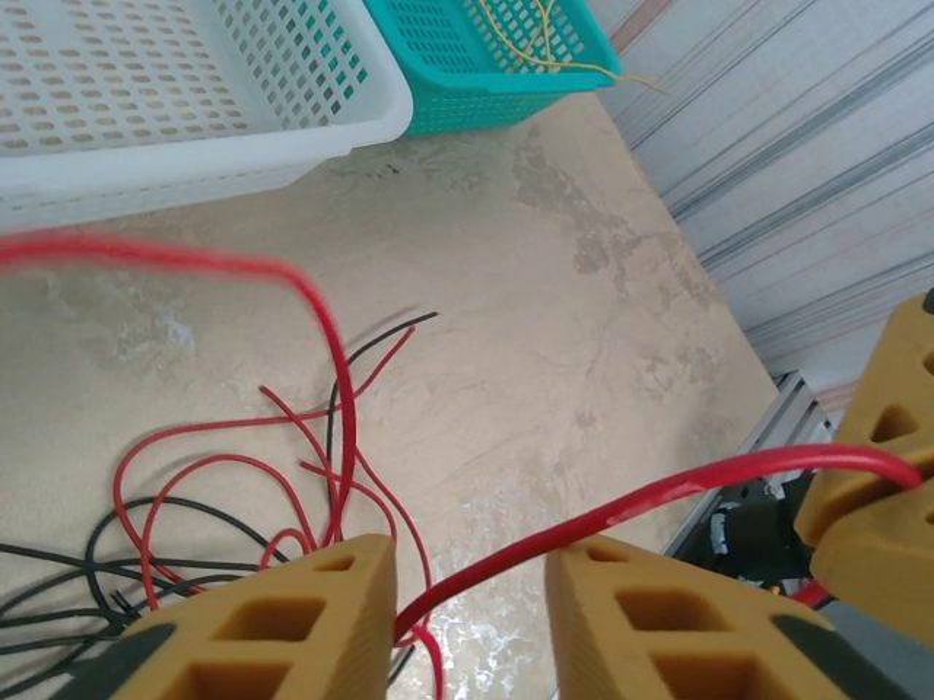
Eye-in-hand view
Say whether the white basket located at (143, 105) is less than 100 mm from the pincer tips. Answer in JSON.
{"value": false}

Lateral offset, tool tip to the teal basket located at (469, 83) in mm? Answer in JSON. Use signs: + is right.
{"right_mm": 2}

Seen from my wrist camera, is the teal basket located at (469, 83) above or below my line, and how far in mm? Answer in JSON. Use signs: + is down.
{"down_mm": -64}

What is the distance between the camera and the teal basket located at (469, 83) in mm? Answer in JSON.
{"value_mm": 370}

